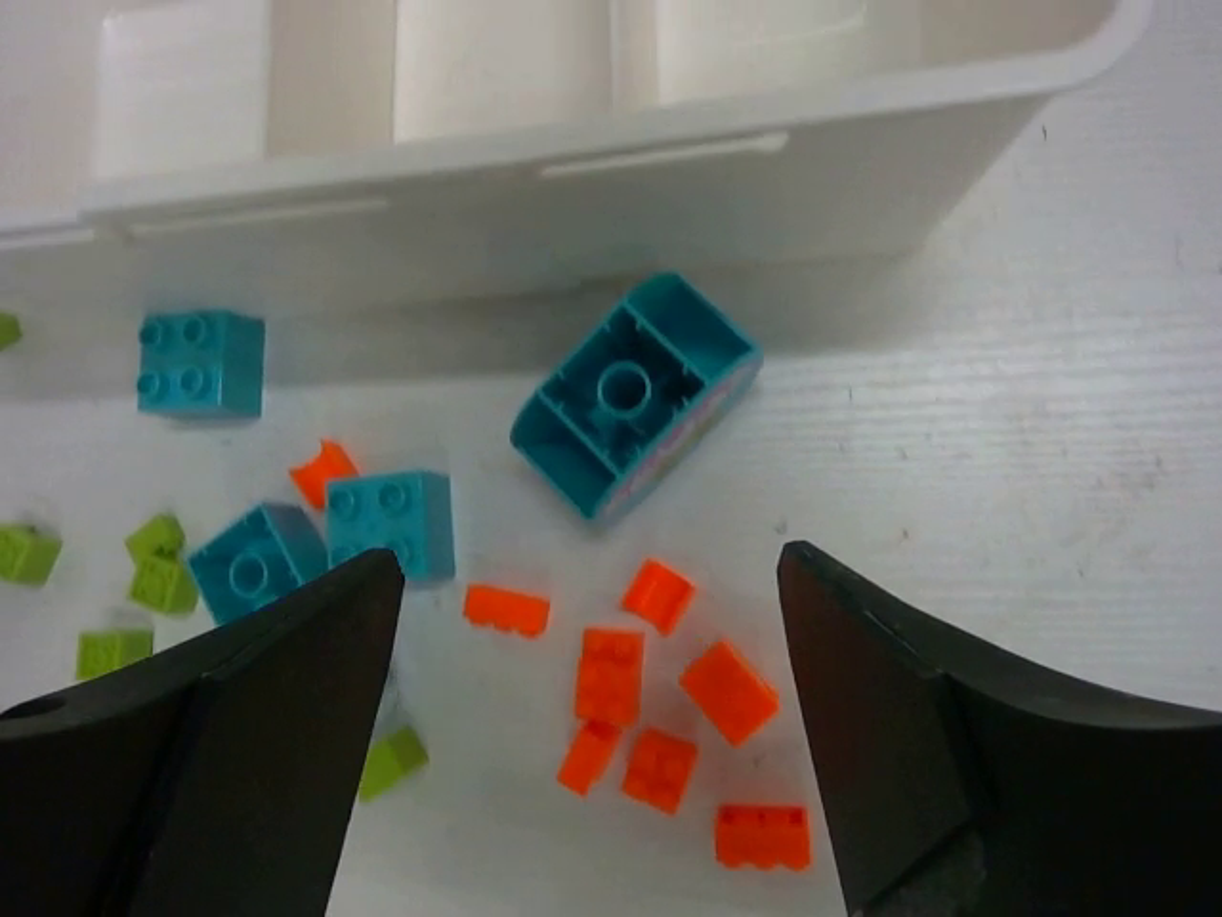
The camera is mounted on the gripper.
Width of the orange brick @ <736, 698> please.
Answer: 2.3 centimeters
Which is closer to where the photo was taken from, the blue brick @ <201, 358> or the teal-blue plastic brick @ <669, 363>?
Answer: the teal-blue plastic brick
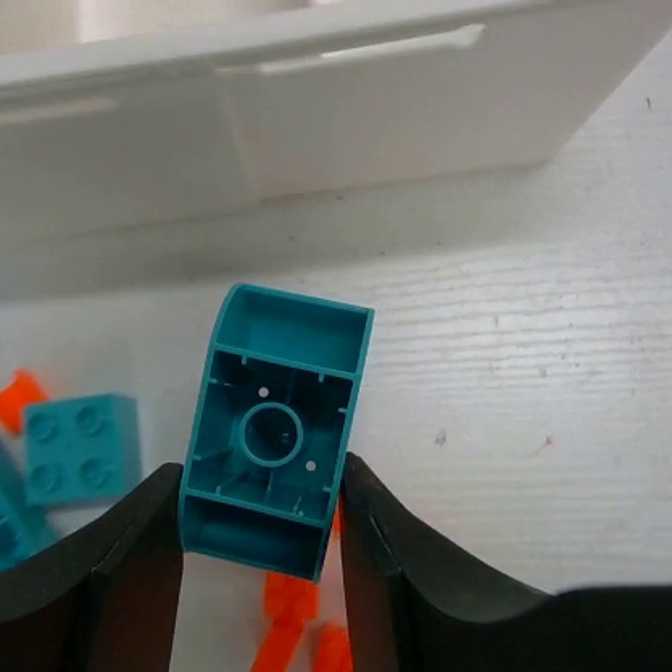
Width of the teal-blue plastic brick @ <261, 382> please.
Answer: 3.1 centimeters
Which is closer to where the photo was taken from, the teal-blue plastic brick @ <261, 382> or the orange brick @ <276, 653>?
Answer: the teal-blue plastic brick
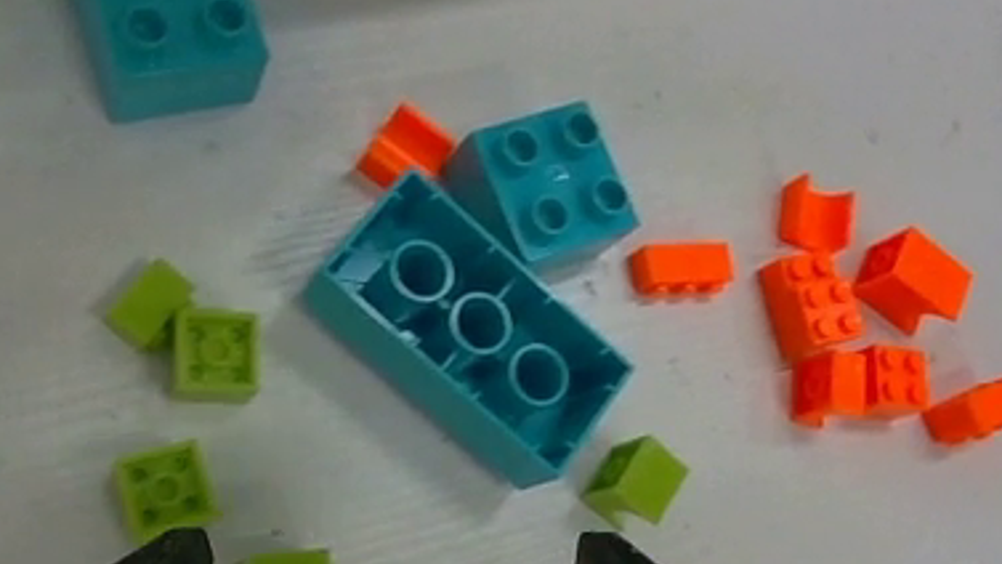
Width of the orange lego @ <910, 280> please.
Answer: 2.8 centimeters
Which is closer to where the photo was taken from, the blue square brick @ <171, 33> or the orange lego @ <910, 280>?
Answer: the blue square brick
